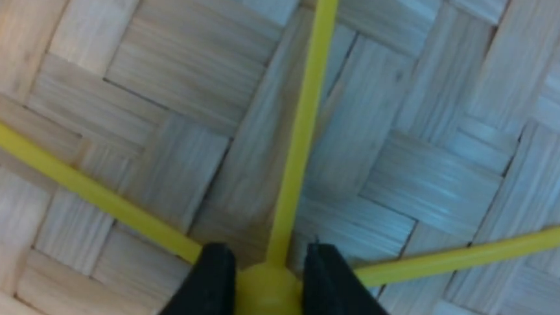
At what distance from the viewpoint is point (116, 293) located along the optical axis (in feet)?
0.440

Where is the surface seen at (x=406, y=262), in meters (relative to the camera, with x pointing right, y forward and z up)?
(0.030, 0.139, -0.025)

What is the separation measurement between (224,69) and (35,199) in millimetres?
52

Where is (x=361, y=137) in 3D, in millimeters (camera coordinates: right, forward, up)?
(19, 136, 5)

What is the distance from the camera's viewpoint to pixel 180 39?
0.131 metres

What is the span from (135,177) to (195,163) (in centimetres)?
1.4

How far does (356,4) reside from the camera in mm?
133

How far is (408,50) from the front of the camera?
13.5cm

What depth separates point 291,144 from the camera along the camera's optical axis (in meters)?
0.135

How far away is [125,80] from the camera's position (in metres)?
0.130

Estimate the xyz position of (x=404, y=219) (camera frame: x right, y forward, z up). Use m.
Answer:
(0.029, 0.139, -0.014)

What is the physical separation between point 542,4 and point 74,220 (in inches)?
4.64

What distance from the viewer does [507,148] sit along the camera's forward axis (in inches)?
5.46

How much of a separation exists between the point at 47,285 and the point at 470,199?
100mm

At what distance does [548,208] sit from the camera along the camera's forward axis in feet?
0.468

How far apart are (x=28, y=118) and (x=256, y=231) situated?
0.058 metres

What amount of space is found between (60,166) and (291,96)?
55 mm

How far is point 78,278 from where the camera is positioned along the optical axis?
0.436 ft
